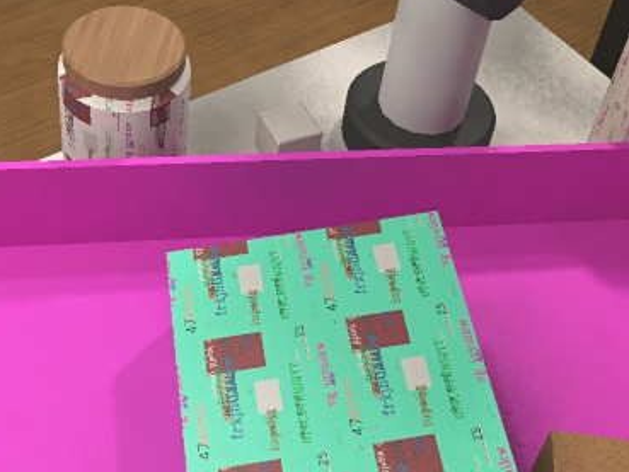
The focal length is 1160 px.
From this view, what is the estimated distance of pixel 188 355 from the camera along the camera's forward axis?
62.5 cm

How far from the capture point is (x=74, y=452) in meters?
0.65

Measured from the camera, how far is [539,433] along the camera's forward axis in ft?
2.28

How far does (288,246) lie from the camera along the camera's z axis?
670 mm

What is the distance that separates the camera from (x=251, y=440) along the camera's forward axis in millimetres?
590

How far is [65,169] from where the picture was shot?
0.70 metres

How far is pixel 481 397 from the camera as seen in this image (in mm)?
599

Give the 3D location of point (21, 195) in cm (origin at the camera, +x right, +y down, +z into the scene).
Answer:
(-18.1, -2.5, 70.6)

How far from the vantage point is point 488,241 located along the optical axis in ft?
2.60

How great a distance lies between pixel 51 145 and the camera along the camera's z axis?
1735 mm
